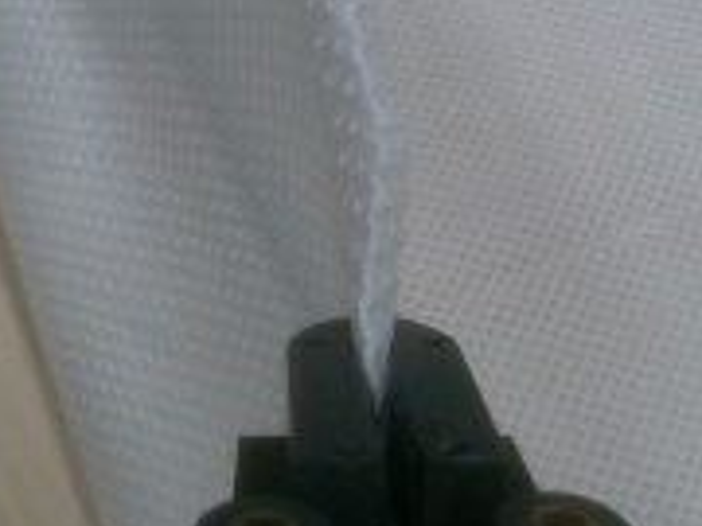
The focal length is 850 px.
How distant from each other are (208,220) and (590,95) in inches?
5.08

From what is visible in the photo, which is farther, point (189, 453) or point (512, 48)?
point (512, 48)

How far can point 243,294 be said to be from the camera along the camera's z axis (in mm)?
167

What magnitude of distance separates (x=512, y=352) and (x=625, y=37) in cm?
10.6

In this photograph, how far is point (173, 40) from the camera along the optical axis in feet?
0.57

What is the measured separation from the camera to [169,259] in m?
0.18

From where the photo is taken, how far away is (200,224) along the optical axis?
0.572 ft

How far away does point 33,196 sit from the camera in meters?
0.20

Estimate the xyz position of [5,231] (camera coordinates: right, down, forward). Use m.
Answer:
(-0.085, -0.008, 0.203)

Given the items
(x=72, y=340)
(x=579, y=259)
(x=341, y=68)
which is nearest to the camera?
(x=341, y=68)

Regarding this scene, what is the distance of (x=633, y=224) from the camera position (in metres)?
0.23

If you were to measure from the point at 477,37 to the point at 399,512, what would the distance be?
19.5 cm

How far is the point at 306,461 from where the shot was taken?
79 mm

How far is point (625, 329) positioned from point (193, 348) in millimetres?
113

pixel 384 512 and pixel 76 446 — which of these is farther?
pixel 76 446

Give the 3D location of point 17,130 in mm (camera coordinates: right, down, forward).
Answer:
(-79, -31, 198)

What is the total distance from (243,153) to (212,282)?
0.03 meters

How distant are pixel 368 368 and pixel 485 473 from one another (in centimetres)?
2.6

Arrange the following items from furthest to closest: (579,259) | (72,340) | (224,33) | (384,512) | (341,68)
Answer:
(579,259) > (72,340) > (224,33) > (341,68) > (384,512)

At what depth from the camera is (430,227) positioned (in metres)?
0.23

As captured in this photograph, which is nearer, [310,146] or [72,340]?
[310,146]

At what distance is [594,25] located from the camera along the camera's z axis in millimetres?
260

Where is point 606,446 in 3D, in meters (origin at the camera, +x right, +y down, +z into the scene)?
(0.061, 0.045, 0.207)
